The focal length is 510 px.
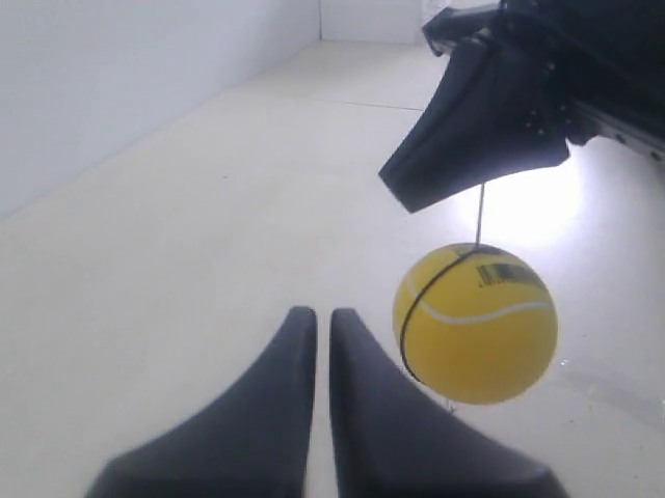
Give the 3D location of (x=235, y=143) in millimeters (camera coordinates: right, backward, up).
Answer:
(-130, -697, 112)

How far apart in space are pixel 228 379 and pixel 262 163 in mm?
344

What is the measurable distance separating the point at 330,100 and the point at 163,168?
31.2 centimetres

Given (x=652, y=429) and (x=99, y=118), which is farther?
(x=99, y=118)

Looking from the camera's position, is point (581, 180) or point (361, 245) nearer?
point (361, 245)

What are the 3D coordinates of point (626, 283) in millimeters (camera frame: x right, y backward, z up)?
(238, -416, -47)

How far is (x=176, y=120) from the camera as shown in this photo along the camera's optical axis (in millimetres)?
777

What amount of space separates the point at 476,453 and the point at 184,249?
45.5cm

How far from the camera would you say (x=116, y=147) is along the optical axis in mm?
674

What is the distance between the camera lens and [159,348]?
0.379m

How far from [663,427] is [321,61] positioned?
88.6 centimetres

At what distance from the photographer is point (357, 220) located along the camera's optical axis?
516mm

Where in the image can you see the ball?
(475, 323)

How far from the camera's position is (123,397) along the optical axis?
1.126ft

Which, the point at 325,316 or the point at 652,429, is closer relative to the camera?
the point at 325,316

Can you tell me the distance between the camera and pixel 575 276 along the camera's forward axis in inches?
16.80

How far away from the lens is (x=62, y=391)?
35.0cm

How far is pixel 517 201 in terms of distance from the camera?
0.533 metres
